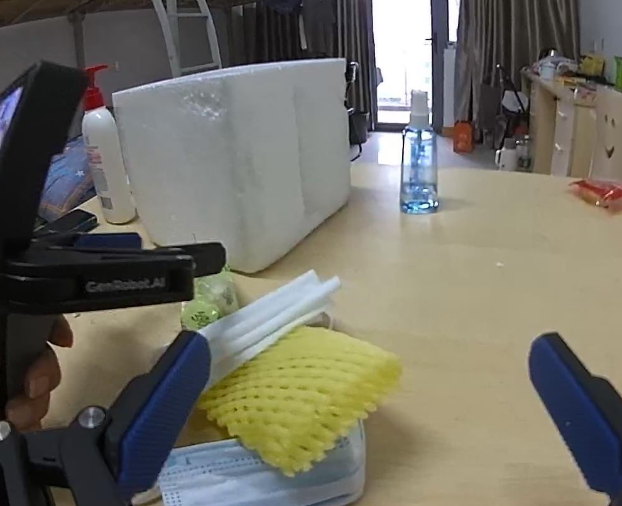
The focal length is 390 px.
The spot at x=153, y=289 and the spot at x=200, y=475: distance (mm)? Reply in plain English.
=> In the real scene, the spot at x=153, y=289 and the spot at x=200, y=475 are separated by 86 millimeters, point to point.
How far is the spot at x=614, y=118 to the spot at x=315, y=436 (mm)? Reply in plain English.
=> distance from the spot at x=614, y=118 to the spot at x=315, y=436 is roughly 1007 millimeters
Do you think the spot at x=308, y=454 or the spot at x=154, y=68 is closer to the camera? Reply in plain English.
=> Of the spot at x=308, y=454 and the spot at x=154, y=68, the camera is closer to the spot at x=308, y=454.
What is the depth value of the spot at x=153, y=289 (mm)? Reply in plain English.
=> The estimated depth of the spot at x=153, y=289 from the camera is 156 millimeters.
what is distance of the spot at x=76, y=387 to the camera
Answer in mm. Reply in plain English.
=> The spot at x=76, y=387 has a depth from the camera of 221 millimeters.
